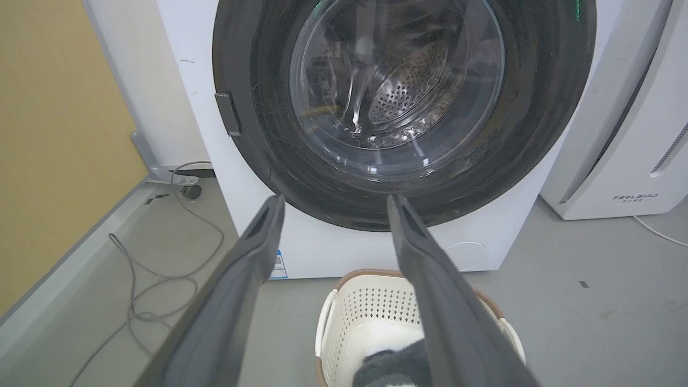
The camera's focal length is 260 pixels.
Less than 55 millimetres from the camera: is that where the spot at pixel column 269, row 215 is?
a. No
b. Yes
a
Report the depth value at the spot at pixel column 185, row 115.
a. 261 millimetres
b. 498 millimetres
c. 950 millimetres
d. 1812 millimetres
c
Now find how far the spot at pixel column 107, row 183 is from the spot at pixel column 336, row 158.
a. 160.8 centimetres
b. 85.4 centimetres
b
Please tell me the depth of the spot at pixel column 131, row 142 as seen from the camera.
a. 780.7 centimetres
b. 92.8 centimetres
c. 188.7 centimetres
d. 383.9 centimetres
b
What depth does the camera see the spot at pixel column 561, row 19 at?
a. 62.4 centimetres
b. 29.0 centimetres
b
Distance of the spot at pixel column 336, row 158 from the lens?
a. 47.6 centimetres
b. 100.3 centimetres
a
